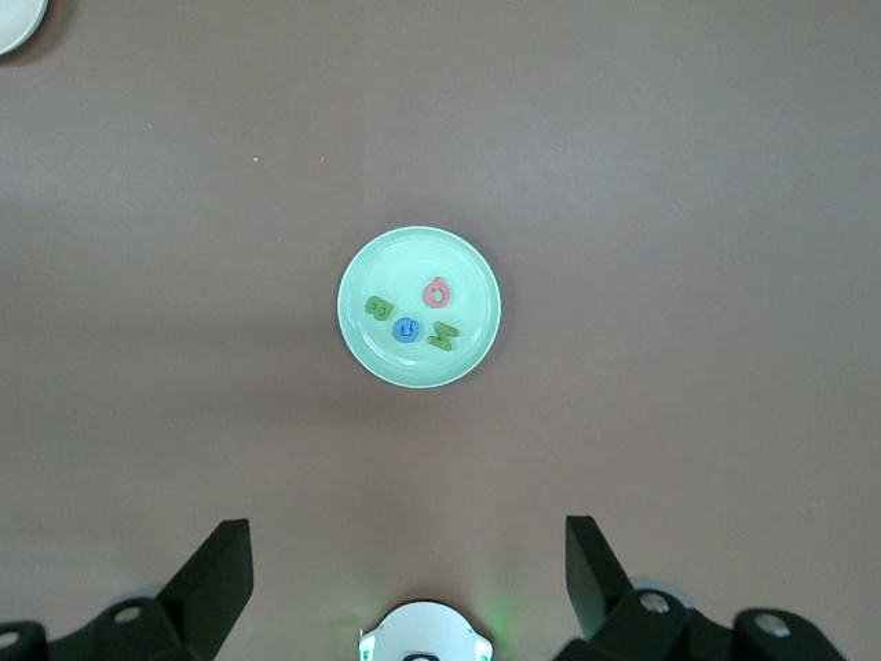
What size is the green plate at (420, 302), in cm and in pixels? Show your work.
Real size ≈ 19.8 cm
Edges: (361, 249), (476, 364)
Size in the image = √((476 - 361)² + (364 - 249)²) = 163 px
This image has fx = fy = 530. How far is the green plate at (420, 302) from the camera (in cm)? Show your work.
Depth = focal length · real size / size in the image = 530 · 19.8 / 163 = 64.4 cm
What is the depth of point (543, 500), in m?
0.714
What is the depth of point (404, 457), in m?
0.708
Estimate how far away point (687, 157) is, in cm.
62.9
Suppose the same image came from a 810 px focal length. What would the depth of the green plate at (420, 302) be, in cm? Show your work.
Depth = focal length · real size / size in the image = 810 · 19.8 / 163 = 98.4 cm
